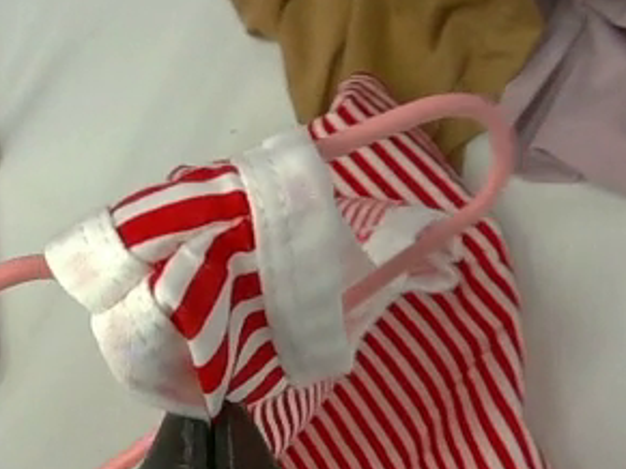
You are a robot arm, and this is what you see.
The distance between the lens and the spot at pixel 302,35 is 50 centimeters.
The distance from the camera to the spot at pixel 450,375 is 38 centimeters.
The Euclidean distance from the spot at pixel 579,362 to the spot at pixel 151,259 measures 29 centimeters.
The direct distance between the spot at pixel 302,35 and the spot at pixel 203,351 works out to 39 centimeters.
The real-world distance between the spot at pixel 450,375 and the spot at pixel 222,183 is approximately 26 centimeters.
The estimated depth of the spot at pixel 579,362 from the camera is 38 centimeters.
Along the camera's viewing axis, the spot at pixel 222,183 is 14 centimeters out.
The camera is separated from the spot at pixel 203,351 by 13 centimeters.
